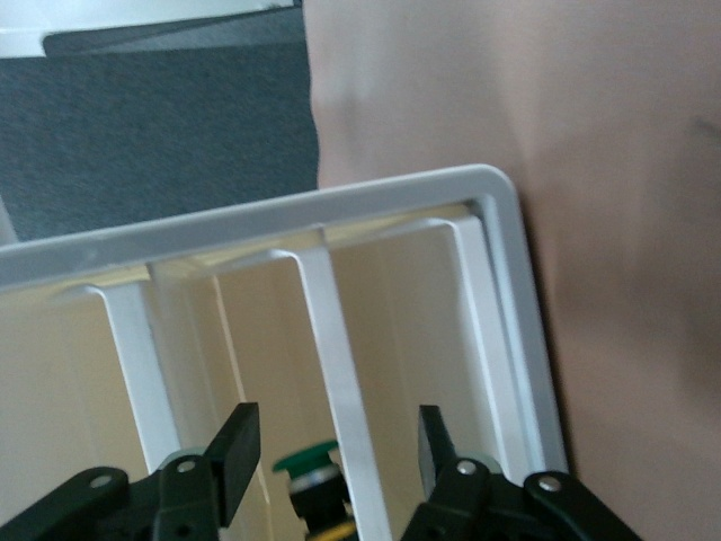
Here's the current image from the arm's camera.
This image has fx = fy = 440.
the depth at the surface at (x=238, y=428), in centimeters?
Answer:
approximately 13.8 centimeters
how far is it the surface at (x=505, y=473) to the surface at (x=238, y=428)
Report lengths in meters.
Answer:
approximately 0.120 meters
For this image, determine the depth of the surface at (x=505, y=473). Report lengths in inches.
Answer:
approximately 7.5 inches
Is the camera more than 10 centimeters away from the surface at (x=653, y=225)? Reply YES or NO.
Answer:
YES
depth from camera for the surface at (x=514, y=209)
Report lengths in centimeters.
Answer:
approximately 18.0 centimeters
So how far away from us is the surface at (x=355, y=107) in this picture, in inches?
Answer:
approximately 15.0 inches
